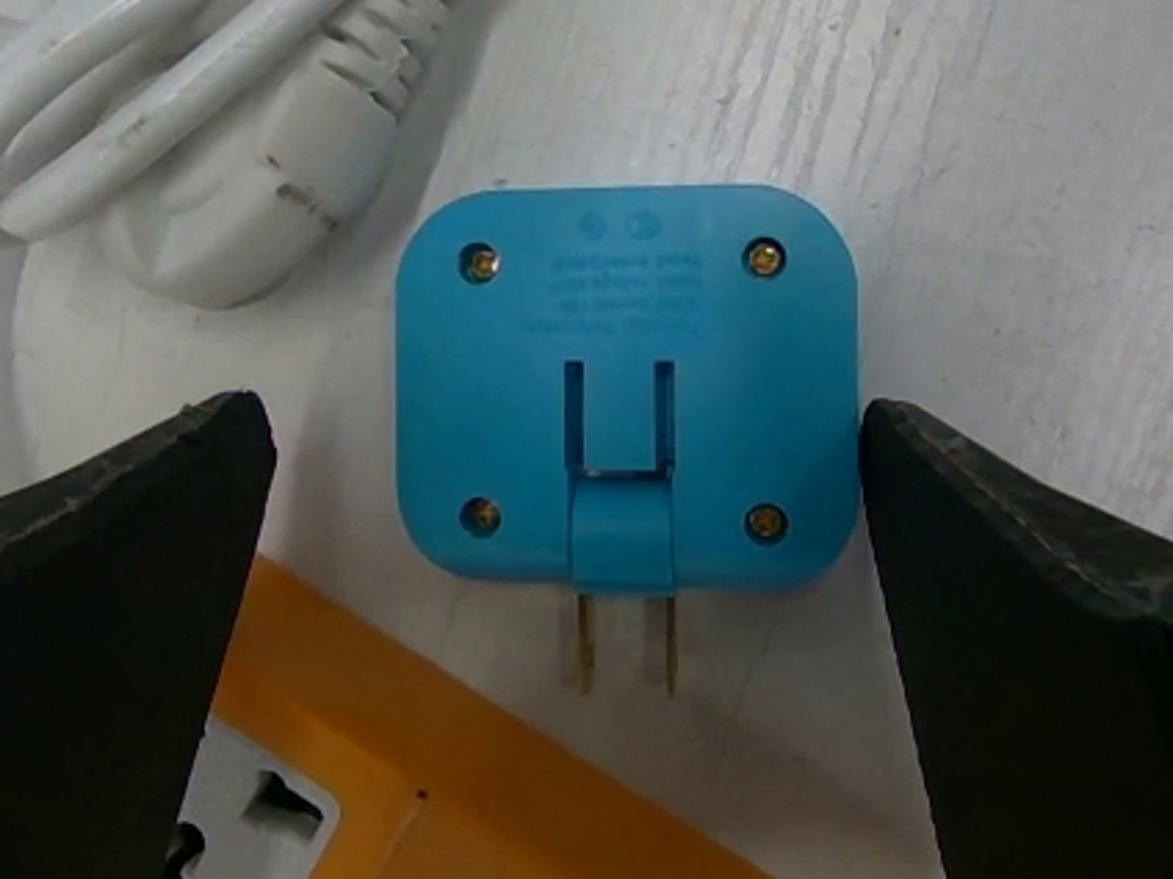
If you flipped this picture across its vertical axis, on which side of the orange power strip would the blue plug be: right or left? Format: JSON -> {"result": "left"}
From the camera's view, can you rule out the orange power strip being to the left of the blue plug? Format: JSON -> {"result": "no"}
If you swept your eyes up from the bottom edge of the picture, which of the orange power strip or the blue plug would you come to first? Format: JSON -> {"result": "the orange power strip"}
